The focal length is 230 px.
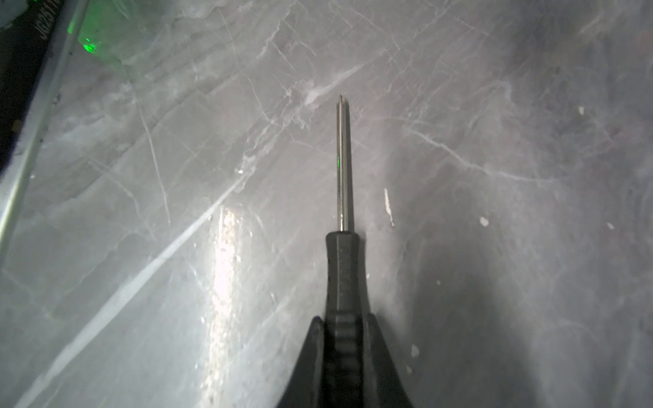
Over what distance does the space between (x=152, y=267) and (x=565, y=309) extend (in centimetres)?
19.2

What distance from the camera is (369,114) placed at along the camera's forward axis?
0.129m

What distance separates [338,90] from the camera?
131mm

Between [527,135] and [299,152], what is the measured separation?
0.132m

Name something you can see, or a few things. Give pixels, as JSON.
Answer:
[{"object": "screwdriver", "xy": [344, 275]}]

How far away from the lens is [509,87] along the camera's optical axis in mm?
143

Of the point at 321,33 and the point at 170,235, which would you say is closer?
the point at 170,235

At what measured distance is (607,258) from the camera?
0.119m

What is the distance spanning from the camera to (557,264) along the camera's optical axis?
0.379 feet

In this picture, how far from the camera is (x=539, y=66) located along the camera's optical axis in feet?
0.492

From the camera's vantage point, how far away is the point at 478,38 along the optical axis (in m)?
0.152

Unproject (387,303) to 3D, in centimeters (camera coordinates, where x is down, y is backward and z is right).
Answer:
(4.5, -10.4, 2.3)

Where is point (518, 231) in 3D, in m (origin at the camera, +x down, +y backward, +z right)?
(0.017, -0.119, 0.094)

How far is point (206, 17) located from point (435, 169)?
158mm

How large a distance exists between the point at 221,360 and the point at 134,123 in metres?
0.115

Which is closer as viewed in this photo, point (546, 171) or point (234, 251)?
point (234, 251)

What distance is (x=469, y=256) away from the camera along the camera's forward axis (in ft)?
0.371

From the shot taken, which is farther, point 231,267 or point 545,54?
point 545,54
